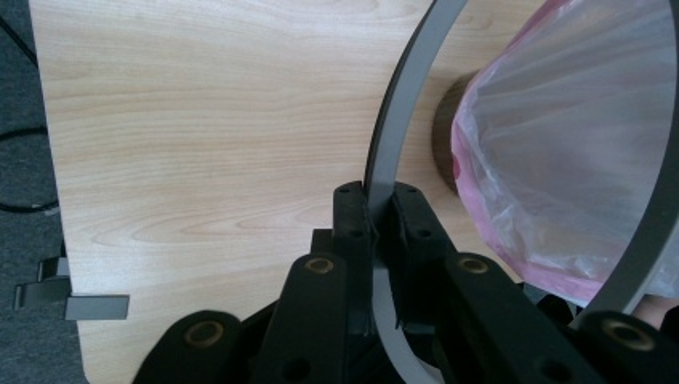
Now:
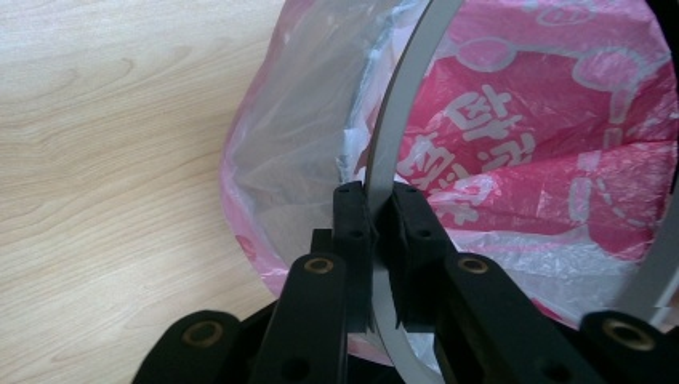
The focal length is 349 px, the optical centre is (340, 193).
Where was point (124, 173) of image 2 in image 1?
[342, 87]
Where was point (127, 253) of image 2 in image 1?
[321, 154]
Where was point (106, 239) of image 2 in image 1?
[311, 135]
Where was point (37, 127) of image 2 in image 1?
[302, 26]
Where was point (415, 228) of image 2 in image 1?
on the gripper
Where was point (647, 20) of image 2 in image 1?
out of view
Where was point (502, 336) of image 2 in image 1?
on the gripper
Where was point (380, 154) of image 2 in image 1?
moved
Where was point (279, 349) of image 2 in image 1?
on the gripper
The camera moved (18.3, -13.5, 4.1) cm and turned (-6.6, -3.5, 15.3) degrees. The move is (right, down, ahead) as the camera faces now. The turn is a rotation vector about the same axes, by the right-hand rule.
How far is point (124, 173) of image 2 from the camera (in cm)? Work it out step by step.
Match in image 1: (342, 87)
Lens distortion: small
Corrected for the turn = (342, 87) rotated by (6.6, 3.5, -15.3) degrees = (329, 42)
Parallax in x = 329 - 124 = 205 px
Pixels from centre = 329 - 340 = -11 px
Depth = (focal length × move right - pixels from centre × move ahead) / parallax = (349 × 18.3 - (-11) × 4.1) / 205 = (6386.7 - (-45.1)) / 205 = 6431.8 / 205 = 31.4 cm
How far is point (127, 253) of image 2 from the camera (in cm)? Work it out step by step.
Match in image 1: (321, 154)
Lens distortion: small
Corrected for the turn = (321, 154) rotated by (6.6, 3.5, -15.3) degrees = (327, 117)
Parallax in x = 327 - 127 = 200 px
Pixels from centre = 327 - 340 = -13 px
Depth = (focal length × move right - pixels from centre × move ahead) / parallax = (349 × 18.3 - (-13) × 4.1) / 200 = (6386.7 - (-53.3)) / 200 = 6440 / 200 = 32.2 cm
